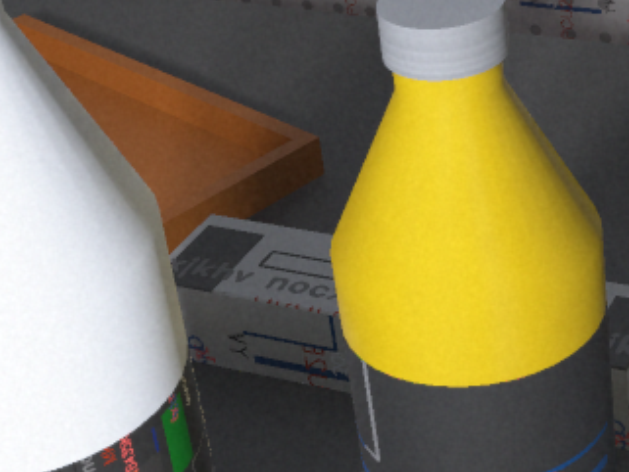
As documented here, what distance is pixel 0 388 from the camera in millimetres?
378

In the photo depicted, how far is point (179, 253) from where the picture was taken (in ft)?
2.225

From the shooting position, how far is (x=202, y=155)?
0.805 m

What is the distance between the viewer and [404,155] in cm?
42.3

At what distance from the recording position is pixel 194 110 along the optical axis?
2.707 ft

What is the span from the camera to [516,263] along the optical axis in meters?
0.421

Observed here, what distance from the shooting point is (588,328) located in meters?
0.440

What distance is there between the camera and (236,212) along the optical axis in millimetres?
756
